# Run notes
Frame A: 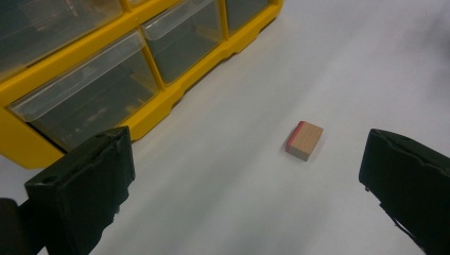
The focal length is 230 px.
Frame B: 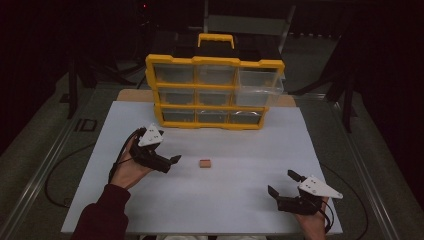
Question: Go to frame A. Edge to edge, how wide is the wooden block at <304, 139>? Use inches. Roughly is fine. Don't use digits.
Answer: One inch.

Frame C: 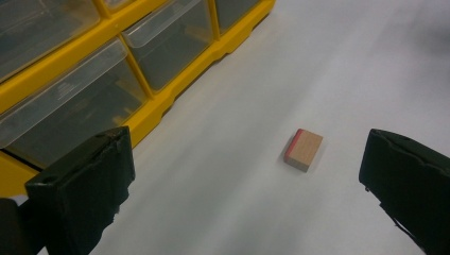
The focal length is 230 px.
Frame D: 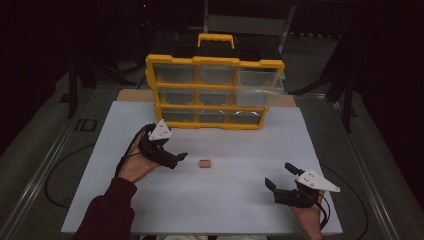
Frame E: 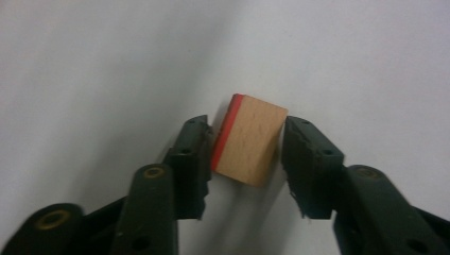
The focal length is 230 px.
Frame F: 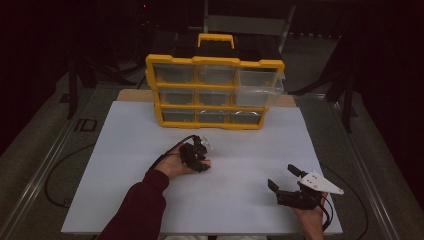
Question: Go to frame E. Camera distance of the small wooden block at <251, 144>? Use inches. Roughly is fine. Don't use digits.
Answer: Four inches.

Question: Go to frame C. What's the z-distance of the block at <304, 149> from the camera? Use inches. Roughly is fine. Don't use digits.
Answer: Eight inches.

